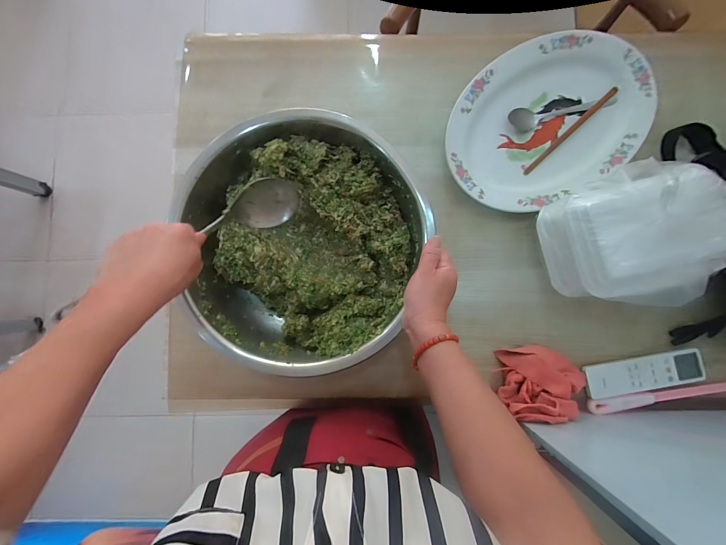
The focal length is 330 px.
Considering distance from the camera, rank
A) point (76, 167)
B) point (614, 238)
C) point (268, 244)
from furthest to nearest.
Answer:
point (76, 167) → point (268, 244) → point (614, 238)

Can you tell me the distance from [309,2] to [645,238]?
154.3cm

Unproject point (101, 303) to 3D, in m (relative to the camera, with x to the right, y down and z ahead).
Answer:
(-0.223, 0.027, 0.283)

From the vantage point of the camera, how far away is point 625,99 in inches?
20.87

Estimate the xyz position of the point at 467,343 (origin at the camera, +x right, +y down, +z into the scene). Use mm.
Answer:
(182, 125, 579)

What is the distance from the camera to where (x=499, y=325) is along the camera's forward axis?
1.836 feet

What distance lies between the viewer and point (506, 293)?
1.797 ft

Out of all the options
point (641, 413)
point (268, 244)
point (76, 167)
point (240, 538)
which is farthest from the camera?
point (76, 167)

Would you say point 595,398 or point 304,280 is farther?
point 595,398

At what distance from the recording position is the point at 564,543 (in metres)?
0.225

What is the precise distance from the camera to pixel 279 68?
544 millimetres

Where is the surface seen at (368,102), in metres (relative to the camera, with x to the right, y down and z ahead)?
(0.009, -0.300, 0.586)

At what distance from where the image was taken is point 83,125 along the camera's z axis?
52.56 inches

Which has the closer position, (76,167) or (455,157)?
(455,157)

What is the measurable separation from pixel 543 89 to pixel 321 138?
14.92 inches

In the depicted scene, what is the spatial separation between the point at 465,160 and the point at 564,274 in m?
0.225

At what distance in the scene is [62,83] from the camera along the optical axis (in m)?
1.372

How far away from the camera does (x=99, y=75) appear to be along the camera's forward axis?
140.9 cm

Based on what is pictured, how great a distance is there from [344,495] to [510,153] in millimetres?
530

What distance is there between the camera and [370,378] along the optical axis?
1.762 feet

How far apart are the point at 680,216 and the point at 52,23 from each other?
2.298m

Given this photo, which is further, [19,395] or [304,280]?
[304,280]

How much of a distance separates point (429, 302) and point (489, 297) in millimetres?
210
